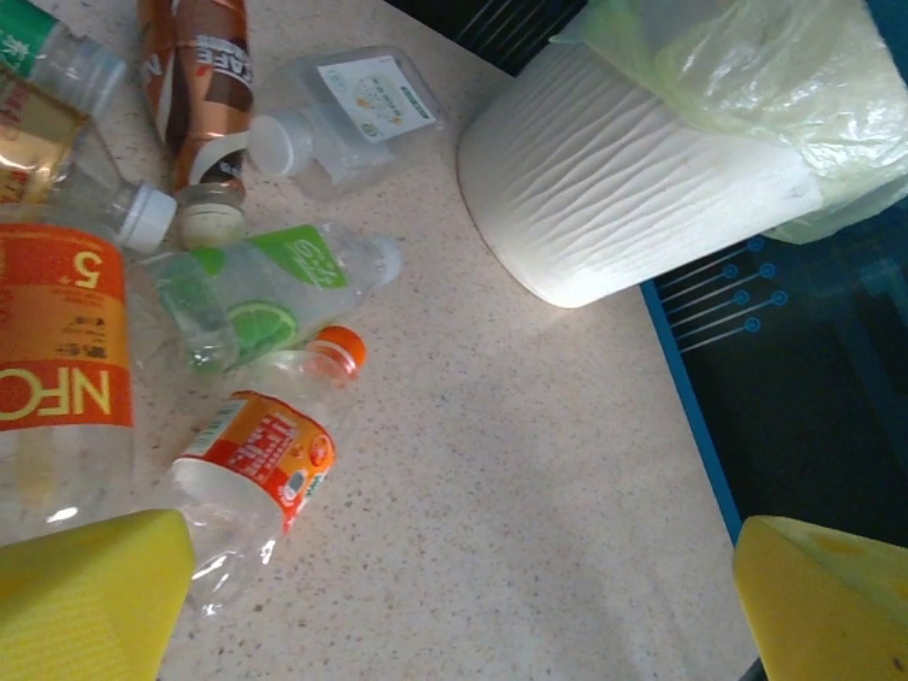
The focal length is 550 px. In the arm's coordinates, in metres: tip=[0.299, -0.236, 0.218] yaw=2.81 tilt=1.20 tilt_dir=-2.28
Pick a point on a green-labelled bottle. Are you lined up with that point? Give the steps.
Green-labelled bottle: pixel (270, 305)
Where the gripper would land, going straight down: (115, 623)
Error right in the picture ≈ 0.010 m
Error up in the picture ≈ 0.131 m
Picture right, in the arm's axes = (cos(yaw), sin(yaw)) = (cos(2.81), sin(2.81)) = (-0.946, 0.326)
Picture up, in the arm's axes = (-sin(yaw), cos(yaw)) = (-0.326, -0.946)
Move = error right × picture right + error up × picture up = 0.010 × (-0.946, 0.326) + 0.131 × (-0.326, -0.946) = (-0.052, -0.121) m
New position = tip + move = (0.299, -0.236) + (-0.052, -0.121) = (0.247, -0.357) m
Distance to move = √((-0.052)² + (-0.121)²) = 0.132 m
Lined up (within 0.02 m)? 0.132 ≥ 0.02, so no
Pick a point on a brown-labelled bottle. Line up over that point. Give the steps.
Brown-labelled bottle: pixel (199, 71)
Where the gripper would land, going straight down: (115, 623)
Error right in the picture ≈ -0.056 m (measured parallel to the ground, though from here the point appears right of the landing spot)
Error up in the picture ≈ 0.252 m
Picture right, in the arm's axes = (cos(yaw), sin(yaw)) = (cos(2.81), sin(2.81)) = (-0.946, 0.326)
Picture up, in the arm's axes = (-sin(yaw), cos(yaw)) = (-0.326, -0.946)
Move = error right × picture right + error up × picture up = -0.056 × (-0.946, 0.326) + 0.252 × (-0.326, -0.946) = (-0.029, -0.257) m
New position = tip + move = (0.299, -0.236) + (-0.029, -0.257) = (0.270, -0.493) m
Distance to move = √((-0.029)² + (-0.257)²) = 0.259 m
Lined up already (within 0.02 m)? 0.259 ≥ 0.02, so no
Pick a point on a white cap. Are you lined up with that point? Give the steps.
White cap: pixel (278, 144)
Where the gripper would land, going straight down: (115, 623)
Error right in the picture ≈ -0.002 m
Error up in the picture ≈ 0.253 m
Picture right, in the arm's axes = (cos(yaw), sin(yaw)) = (cos(2.81), sin(2.81)) = (-0.946, 0.326)
Picture up, in the arm's axes = (-sin(yaw), cos(yaw)) = (-0.326, -0.946)
Move = error right × picture right + error up × picture up = -0.002 × (-0.946, 0.326) + 0.253 × (-0.326, -0.946) = (-0.081, -0.240) m
New position = tip + move = (0.299, -0.236) + (-0.081, -0.240) = (0.218, -0.476) m
Distance to move = √((-0.081)² + (-0.240)²) = 0.253 m
Lined up (within 0.02 m)? 0.253 ≥ 0.02, so no
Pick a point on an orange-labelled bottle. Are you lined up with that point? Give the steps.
Orange-labelled bottle: pixel (256, 454)
Where the gripper would land, going straight down: (115, 623)
Error right in the picture ≈ 0.021 m
Error up in the picture ≈ 0.062 m
Picture right, in the arm's axes = (cos(yaw), sin(yaw)) = (cos(2.81), sin(2.81)) = (-0.946, 0.326)
Picture up, in the arm's axes = (-sin(yaw), cos(yaw)) = (-0.326, -0.946)
Move = error right × picture right + error up × picture up = 0.021 × (-0.946, 0.326) + 0.062 × (-0.326, -0.946) = (-0.040, -0.052) m
New position = tip + move = (0.299, -0.236) + (-0.040, -0.052) = (0.259, -0.288) m
Distance to move = √((-0.040)² + (-0.052)²) = 0.066 m
Lined up (within 0.02 m)? 0.066 ≥ 0.02, so no
